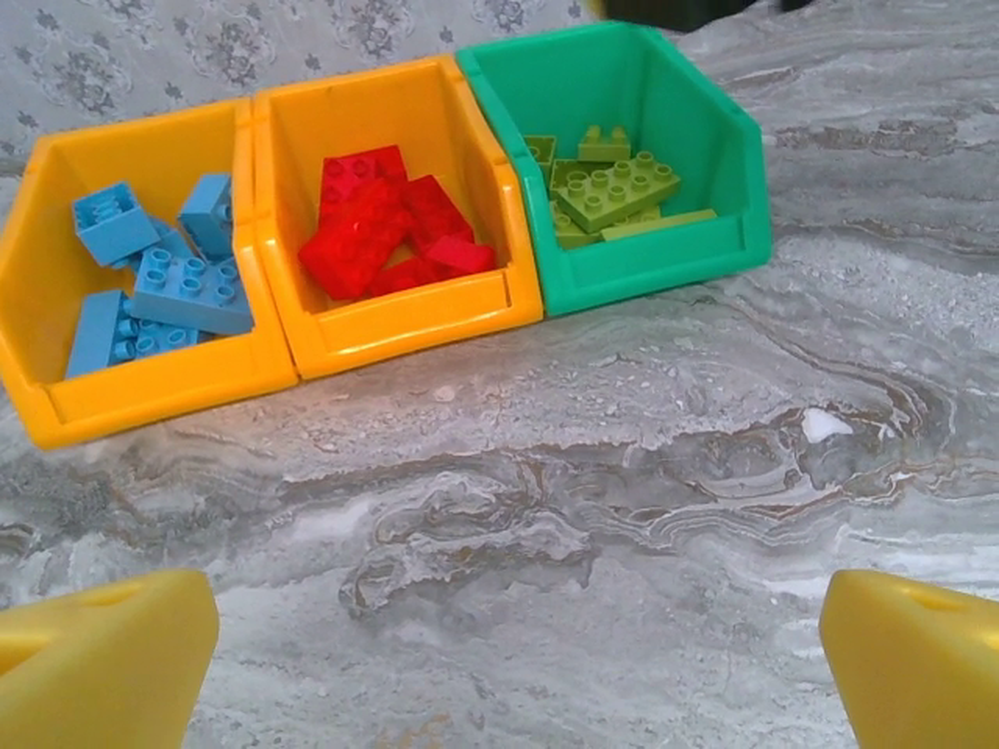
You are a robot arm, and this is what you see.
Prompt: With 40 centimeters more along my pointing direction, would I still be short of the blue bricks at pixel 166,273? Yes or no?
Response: No

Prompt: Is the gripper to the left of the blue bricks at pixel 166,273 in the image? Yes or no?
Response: No

